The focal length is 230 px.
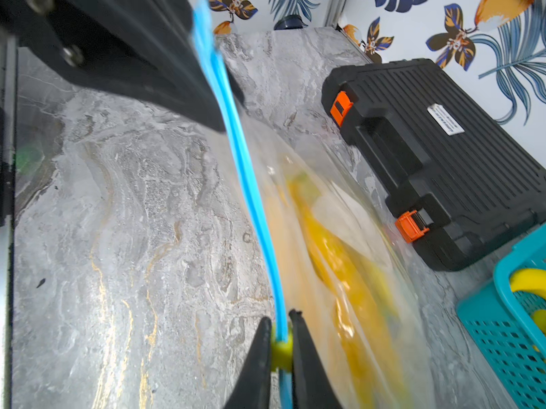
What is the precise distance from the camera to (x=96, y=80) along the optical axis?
0.10 meters

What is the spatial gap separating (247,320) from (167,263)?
4.57 inches

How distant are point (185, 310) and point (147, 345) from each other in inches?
1.76

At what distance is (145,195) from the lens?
0.32 metres

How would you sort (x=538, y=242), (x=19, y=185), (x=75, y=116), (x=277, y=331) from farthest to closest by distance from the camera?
1. (x=75, y=116)
2. (x=19, y=185)
3. (x=538, y=242)
4. (x=277, y=331)

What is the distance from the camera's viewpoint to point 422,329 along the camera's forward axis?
0.968ft

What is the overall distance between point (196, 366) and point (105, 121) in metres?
0.36

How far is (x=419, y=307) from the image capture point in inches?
12.14

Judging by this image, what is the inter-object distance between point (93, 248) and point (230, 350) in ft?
0.65

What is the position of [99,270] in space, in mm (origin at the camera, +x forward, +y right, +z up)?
(274, -198, -71)

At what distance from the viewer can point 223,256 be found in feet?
0.99

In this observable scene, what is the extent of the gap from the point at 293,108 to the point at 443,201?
302 millimetres

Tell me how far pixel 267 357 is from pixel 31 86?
1.770 feet

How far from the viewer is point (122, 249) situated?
288 millimetres

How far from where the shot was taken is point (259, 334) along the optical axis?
78mm

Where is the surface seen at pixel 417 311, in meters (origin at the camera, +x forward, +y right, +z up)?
(0.304, 0.198, -0.136)

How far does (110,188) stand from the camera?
0.32m

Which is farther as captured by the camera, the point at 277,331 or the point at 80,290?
the point at 80,290

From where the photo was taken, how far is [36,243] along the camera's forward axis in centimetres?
27.8

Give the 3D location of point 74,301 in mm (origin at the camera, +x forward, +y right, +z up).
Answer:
(258, -211, -97)

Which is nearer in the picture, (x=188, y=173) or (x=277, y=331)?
(x=277, y=331)

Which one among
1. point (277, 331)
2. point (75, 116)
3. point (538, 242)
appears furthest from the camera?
point (75, 116)
